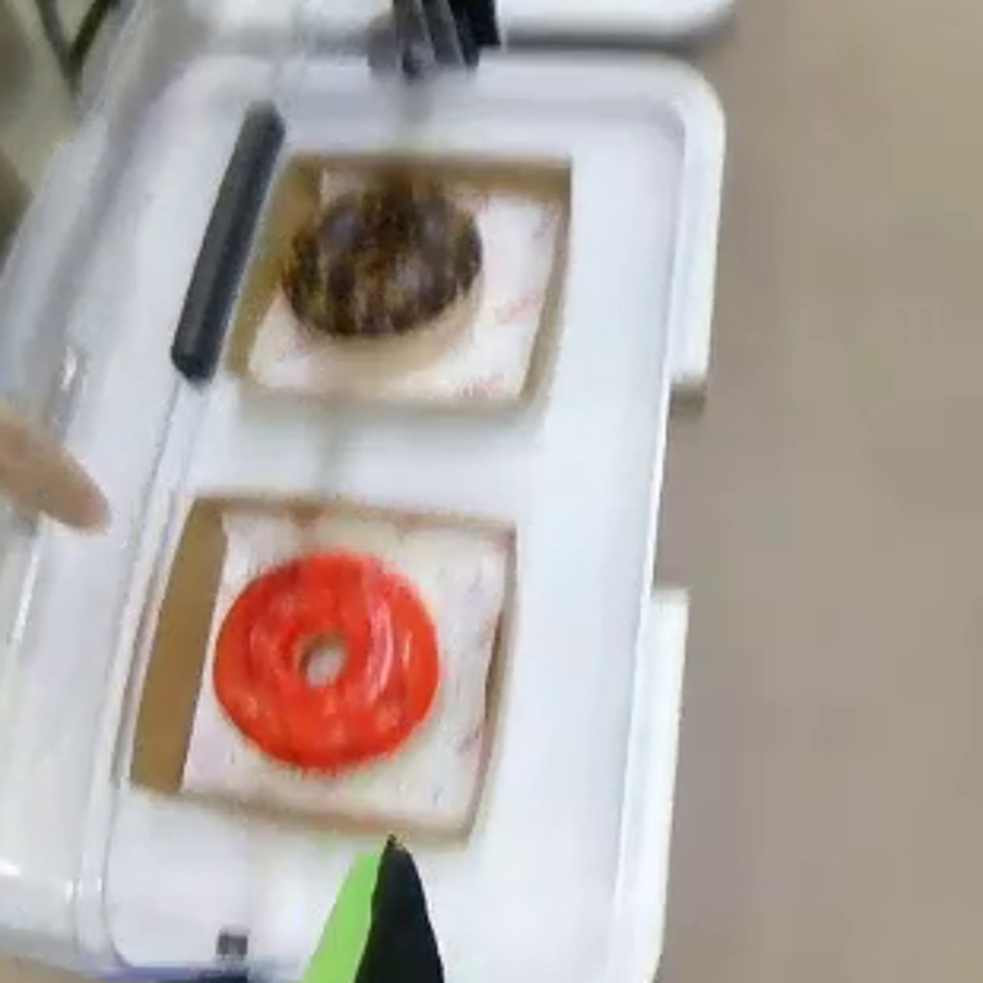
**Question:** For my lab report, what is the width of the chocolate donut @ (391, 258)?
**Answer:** The width of the chocolate donut @ (391, 258) is 3.6 in.

